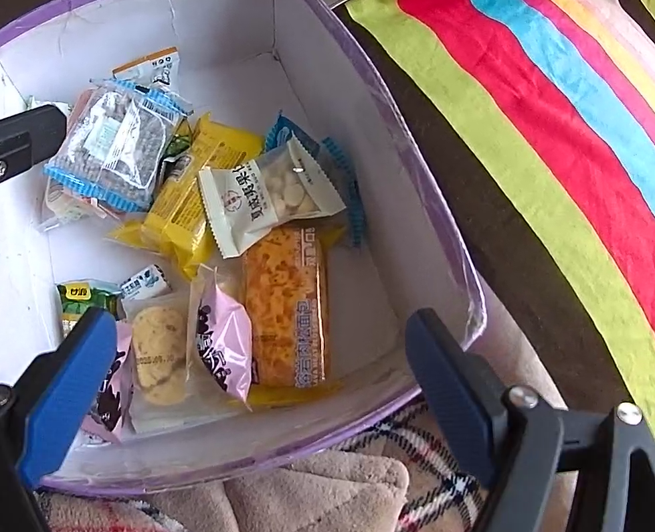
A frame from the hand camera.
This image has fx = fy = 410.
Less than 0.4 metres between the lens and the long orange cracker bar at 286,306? Yes
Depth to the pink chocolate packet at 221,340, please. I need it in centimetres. 21.7 centimetres
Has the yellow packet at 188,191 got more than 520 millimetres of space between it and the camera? No
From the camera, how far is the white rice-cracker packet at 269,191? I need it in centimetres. 25.0 centimetres
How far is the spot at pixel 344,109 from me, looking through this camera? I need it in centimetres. 25.4 centimetres
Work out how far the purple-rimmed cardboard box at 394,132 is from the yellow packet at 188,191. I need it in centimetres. 13.9 centimetres
